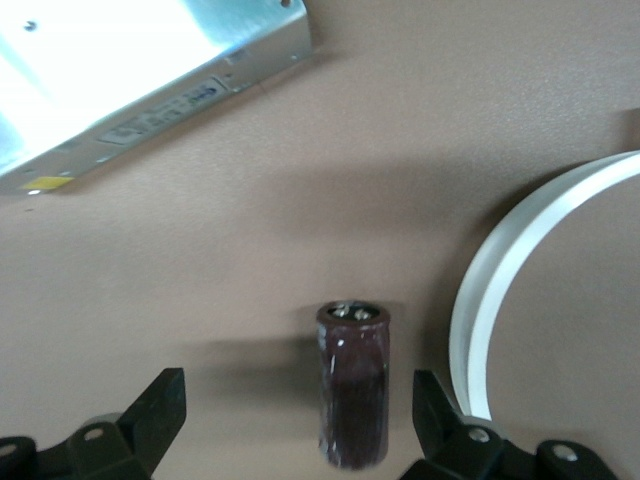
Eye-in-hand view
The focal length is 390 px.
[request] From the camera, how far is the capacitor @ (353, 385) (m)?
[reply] Approximately 0.149 m.
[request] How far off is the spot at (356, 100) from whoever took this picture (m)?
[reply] Approximately 0.156 m.
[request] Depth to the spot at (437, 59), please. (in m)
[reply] Approximately 0.153 m.
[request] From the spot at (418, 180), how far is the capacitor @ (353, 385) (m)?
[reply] Approximately 0.086 m.
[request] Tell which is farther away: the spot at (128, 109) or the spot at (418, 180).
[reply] The spot at (418, 180).
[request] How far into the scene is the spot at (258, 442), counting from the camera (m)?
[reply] Approximately 0.180 m.
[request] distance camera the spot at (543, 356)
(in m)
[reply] Approximately 0.171 m.
